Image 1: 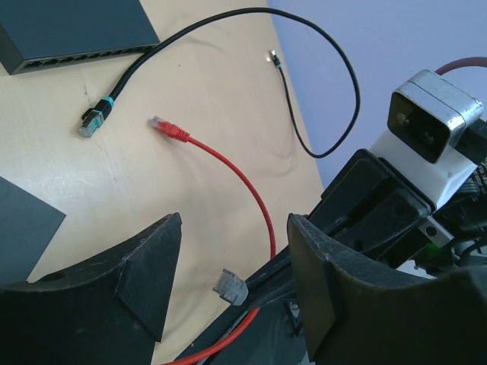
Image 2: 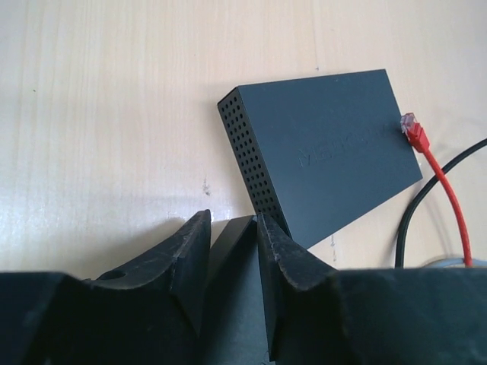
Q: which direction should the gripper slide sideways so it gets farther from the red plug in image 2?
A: left
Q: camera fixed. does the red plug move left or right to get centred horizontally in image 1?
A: right
